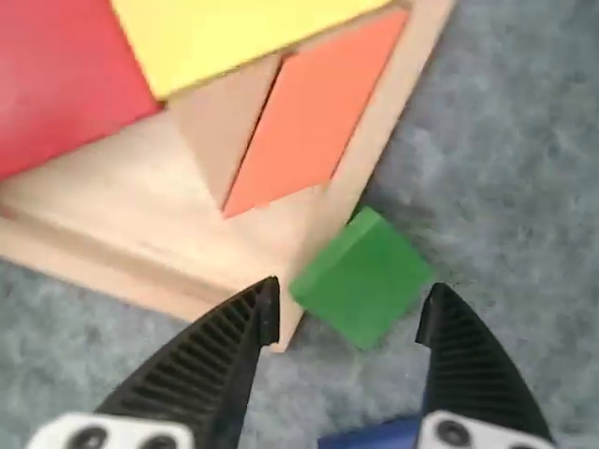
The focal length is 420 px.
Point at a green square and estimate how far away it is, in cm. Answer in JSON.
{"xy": [364, 277], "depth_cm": 13.3}
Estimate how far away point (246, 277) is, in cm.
14.6
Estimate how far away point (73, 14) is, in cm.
11.6
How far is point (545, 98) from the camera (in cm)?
13.3
